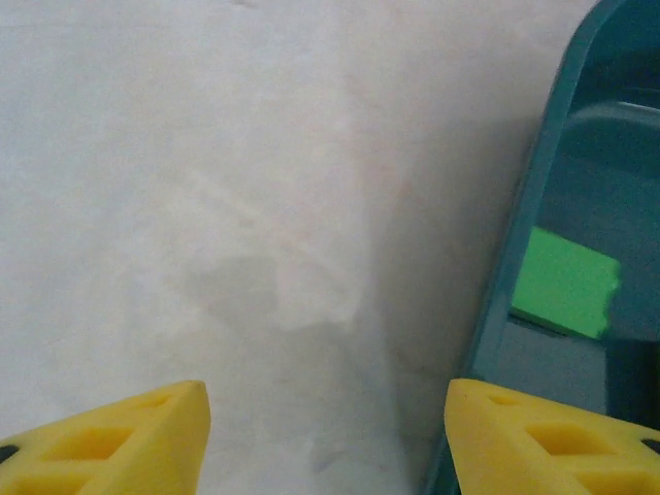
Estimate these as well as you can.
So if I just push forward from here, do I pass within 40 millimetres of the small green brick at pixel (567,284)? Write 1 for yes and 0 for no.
0
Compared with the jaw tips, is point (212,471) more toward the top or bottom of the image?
bottom
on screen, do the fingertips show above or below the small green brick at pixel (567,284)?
below
